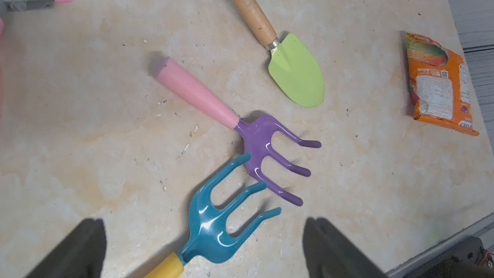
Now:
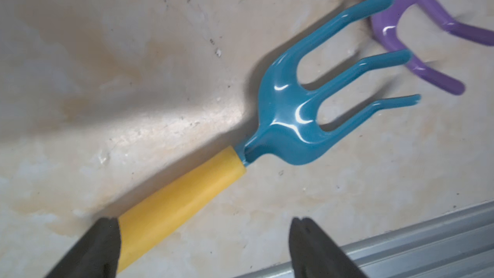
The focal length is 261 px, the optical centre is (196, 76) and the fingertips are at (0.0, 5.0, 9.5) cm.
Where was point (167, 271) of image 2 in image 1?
out of view
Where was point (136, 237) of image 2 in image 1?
out of view
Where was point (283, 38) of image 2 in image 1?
[201, 178]
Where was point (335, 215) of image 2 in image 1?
out of view
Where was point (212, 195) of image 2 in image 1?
out of view
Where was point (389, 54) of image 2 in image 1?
[258, 183]
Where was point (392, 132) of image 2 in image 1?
[276, 236]
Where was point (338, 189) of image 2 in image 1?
out of view
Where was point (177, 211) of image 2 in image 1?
out of view
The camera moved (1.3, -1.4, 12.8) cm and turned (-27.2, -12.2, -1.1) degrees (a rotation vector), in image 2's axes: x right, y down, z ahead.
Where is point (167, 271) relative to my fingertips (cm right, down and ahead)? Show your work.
Same point in image 1: out of view, so can't triangulate
Estimated depth ≈ 17.5 cm
Right of the camera ≈ -2.0 cm
Down from the camera ≈ 12.2 cm
From the fingertips = (right, down, depth) − fingertips = (-2.0, 12.2, 17.5) − (0.0, 5.0, 9.5) = (-2.0, 7.2, 8.0) cm
Would the fingertips close on that exact spot? no
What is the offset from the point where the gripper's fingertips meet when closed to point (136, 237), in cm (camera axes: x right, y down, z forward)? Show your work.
Same point in image 1: out of view, so can't triangulate
Estimated depth ≈ 14.7 cm
Right of the camera ≈ -3.4 cm
Down from the camera ≈ 8.5 cm
From the fingertips = (right, down, depth) − fingertips = (-3.4, 8.5, 14.7) − (0.0, 5.0, 9.5) = (-3.4, 3.5, 5.2) cm
Would the fingertips close on that exact spot? no
